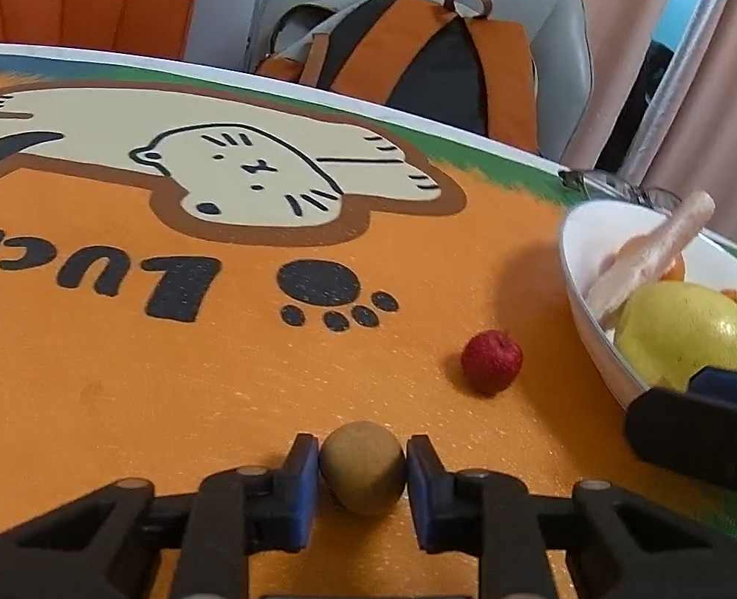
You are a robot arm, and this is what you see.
Report the depth value at point (x=387, y=544). Use centimetres. Answer: 15.6 centimeters or so.
How far does the kiwi at (x=363, y=466) lie from the point of view of this shot? Use centimetres. Answer: 13.9 centimeters from the camera.
Need the camera-distance difference: point (x=642, y=15) minus point (x=139, y=346). Use centimetres. Answer: My estimate is 102.8 centimeters.
Work out how far the kiwi at (x=363, y=466) is from point (x=74, y=407). Use centimetres. Answer: Around 9.9 centimeters, point to point.
Tell me the distance from the viewpoint to point (x=168, y=207). Use centimetres. Answer: Depth: 25.3 centimeters.
Distance of point (x=74, y=407) from the lens? Use centimetres. Answer: Its depth is about 16.1 centimeters.
depth check: point (x=650, y=148) beyond point (x=341, y=572)? Answer: Yep
